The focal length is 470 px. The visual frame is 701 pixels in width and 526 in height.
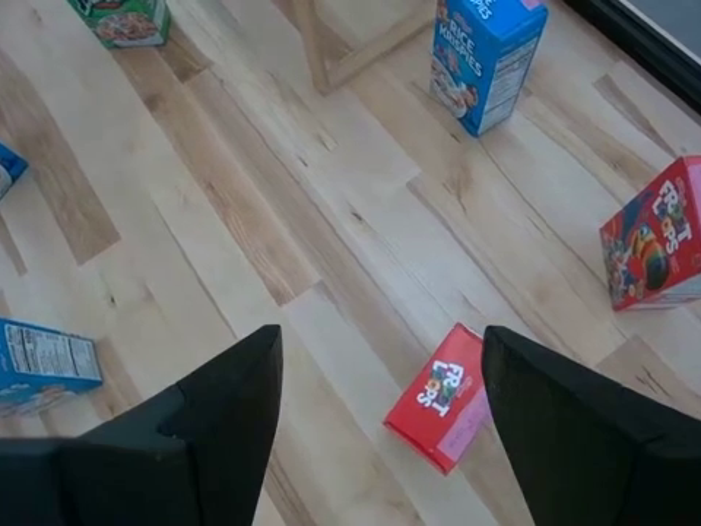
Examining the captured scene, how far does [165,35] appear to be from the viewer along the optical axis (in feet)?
1.695

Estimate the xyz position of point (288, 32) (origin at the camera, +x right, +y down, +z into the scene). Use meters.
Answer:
(-0.067, -0.248, 0.506)

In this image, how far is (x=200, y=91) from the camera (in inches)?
19.47

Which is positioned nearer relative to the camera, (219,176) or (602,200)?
(602,200)

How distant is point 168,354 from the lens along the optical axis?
412 millimetres

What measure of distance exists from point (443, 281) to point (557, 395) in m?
0.335

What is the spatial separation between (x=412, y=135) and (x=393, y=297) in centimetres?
16.0

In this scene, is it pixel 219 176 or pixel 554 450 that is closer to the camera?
pixel 554 450

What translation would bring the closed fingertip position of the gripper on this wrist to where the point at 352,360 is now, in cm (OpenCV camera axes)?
(-0.7, 6.2, 28.4)

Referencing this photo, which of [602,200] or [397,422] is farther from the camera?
[602,200]

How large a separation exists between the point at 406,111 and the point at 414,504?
34.7 cm

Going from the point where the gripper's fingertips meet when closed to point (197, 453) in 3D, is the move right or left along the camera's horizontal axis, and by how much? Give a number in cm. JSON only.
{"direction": "left", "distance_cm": 2.8}

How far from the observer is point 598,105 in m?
0.443

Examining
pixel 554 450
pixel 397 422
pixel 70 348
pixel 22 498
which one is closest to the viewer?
pixel 22 498

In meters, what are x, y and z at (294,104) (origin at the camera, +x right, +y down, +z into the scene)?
(-0.057, -0.161, 0.478)

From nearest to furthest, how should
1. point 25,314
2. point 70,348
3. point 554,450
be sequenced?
point 554,450
point 70,348
point 25,314

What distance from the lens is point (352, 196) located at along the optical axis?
1.443 feet

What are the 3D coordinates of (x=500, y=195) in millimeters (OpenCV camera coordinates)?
(134, -61, 426)

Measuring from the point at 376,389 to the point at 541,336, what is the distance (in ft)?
0.460

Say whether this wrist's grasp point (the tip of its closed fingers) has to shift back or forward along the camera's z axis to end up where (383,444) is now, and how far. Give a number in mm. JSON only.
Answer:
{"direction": "forward", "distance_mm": 262}

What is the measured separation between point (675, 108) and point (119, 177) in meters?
0.537

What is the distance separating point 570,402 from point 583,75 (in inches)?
18.66

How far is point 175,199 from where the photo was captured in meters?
0.458

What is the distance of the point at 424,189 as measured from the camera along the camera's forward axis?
43.5cm

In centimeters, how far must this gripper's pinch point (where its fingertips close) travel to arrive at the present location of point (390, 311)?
29.6

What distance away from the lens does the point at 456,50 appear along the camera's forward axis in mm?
386

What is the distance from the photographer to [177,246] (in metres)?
0.442
